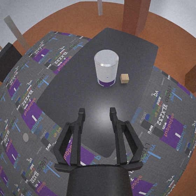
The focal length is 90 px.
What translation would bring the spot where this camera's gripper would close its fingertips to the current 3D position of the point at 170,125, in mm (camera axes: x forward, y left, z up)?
(81, -273, -76)

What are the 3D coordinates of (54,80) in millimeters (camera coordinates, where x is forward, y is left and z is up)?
(363, 182, 72)

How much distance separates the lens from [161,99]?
0.30 m

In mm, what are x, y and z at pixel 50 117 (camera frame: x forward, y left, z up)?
(309, 175, -70)

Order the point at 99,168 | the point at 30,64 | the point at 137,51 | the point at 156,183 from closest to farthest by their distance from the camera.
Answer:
the point at 99,168 → the point at 156,183 → the point at 137,51 → the point at 30,64

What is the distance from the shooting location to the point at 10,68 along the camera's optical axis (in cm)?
108.9

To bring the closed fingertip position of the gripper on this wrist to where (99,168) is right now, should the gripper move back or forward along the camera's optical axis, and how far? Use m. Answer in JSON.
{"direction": "back", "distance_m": 0.124}

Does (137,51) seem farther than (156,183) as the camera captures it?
Yes

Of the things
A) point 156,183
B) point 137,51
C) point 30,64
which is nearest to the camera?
point 156,183

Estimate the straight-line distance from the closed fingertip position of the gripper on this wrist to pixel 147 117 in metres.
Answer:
0.20

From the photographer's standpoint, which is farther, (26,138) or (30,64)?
(30,64)

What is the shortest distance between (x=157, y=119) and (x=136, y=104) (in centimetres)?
9.7

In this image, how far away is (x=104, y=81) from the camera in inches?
11.58

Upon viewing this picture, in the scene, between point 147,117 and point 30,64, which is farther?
point 30,64

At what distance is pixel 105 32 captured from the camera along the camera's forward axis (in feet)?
1.52

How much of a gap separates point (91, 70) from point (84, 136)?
0.25m

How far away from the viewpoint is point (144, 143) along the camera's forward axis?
0.835ft

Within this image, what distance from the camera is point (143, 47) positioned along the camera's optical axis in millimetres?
402

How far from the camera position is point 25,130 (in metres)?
0.30

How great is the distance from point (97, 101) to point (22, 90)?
39.5 cm

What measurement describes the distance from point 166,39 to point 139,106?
2.37 metres

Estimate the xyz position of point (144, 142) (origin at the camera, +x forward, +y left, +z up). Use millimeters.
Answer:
(255, -152, -147)

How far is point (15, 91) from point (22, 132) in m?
0.24

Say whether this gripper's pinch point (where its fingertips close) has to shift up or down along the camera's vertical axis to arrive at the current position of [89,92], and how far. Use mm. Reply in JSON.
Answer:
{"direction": "up", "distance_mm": 47}

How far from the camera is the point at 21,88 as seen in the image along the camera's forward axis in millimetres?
375

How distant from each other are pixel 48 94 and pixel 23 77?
0.812 ft

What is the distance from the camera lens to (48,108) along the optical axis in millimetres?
322
